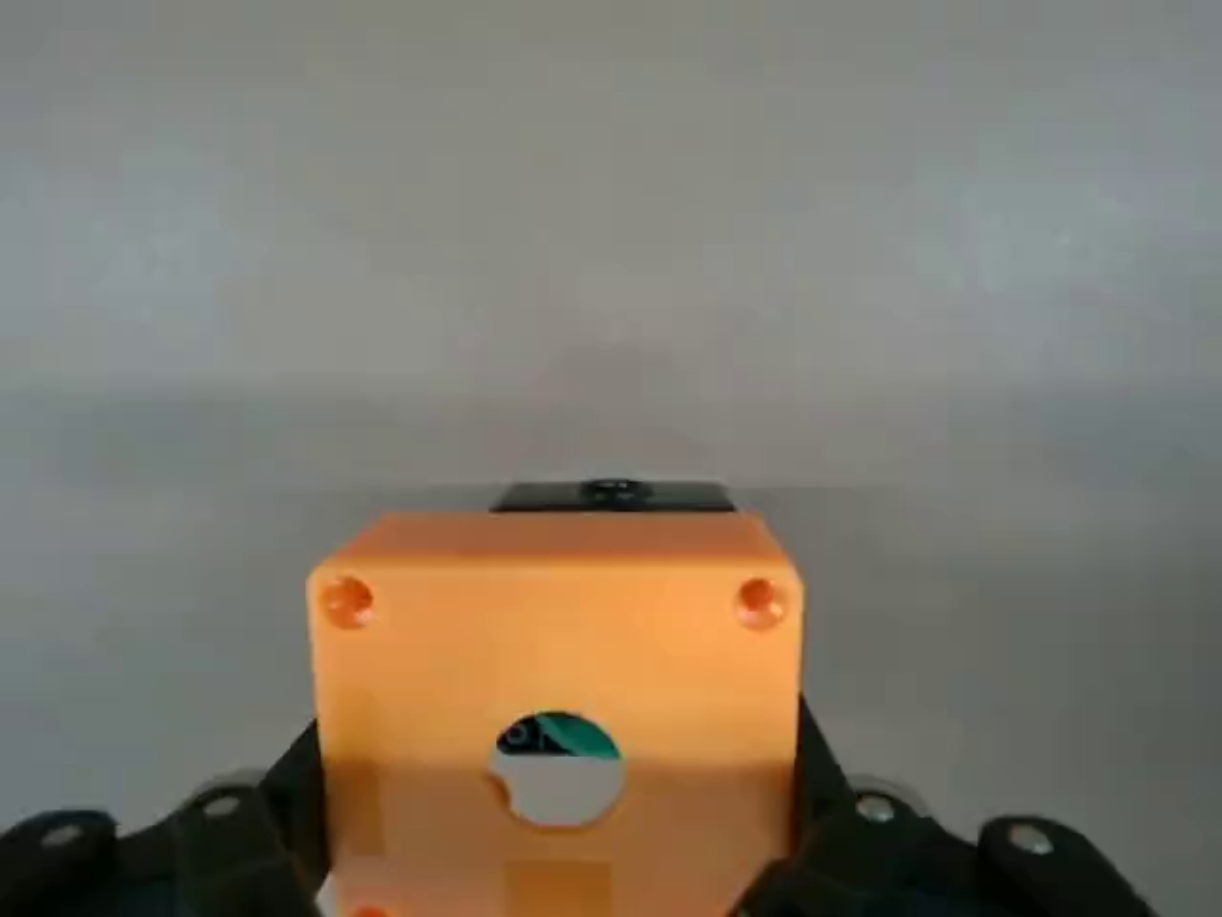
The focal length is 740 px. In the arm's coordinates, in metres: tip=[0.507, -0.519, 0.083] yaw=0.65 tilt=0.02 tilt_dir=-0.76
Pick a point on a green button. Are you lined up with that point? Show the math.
Green button: at (558, 738)
Going straight down, the gripper lands at: (575, 709)
Error right in the picture ≈ -0.003 m
Error up in the picture ≈ -0.004 m
Picture right, in the arm's axes = (cos(yaw), sin(yaw)) = (cos(0.65), sin(0.65)) = (0.796, 0.605)
Picture up, in the arm's axes = (-sin(yaw), cos(yaw)) = (-0.605, 0.796)
Move = error right * picture right + error up * picture up = -0.003 * (0.796, 0.605) + (-0.004) * (-0.605, 0.796) = (0.000, -0.005) m
New position = tip + move = (0.507, -0.519) + (0.000, -0.005) = (0.507, -0.524) m
Distance to move = sqrt(0.000^2 + (-0.005)^2) = 0.005 m
Lined up (within 0.02 m)? 0.005 < 0.02, so yes
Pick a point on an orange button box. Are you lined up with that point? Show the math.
Orange button box: at (556, 660)
Going straight down, the gripper lands at: (575, 709)
Error right in the picture ≈ 0.000 m
Error up in the picture ≈ 0.026 m
Picture right, in the arm's axes = (cos(yaw), sin(yaw)) = (cos(0.65), sin(0.65)) = (0.796, 0.605)
Picture up, in the arm's axes = (-sin(yaw), cos(yaw)) = (-0.605, 0.796)
Move = error right * picture right + error up * picture up = 0.000 * (0.796, 0.605) + 0.026 * (-0.605, 0.796) = (-0.016, 0.021) m
New position = tip + move = (0.507, -0.519) + (-0.016, 0.021) = (0.491, -0.498) m
Distance to move = sqrt((-0.016)^2 + 0.021^2) = 0.026 m
Lined up (within 0.02 m)? 0.026 >= 0.02, so no
